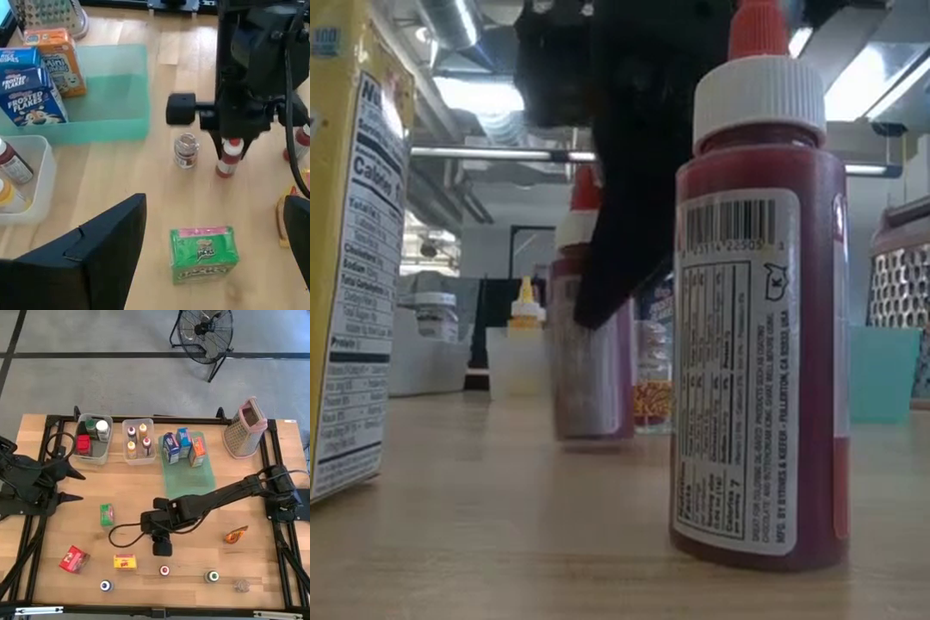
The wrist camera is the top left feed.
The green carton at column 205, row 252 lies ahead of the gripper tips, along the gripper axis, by 146 mm.
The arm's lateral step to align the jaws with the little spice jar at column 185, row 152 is 16 mm left.
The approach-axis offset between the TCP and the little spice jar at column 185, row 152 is 324 mm.
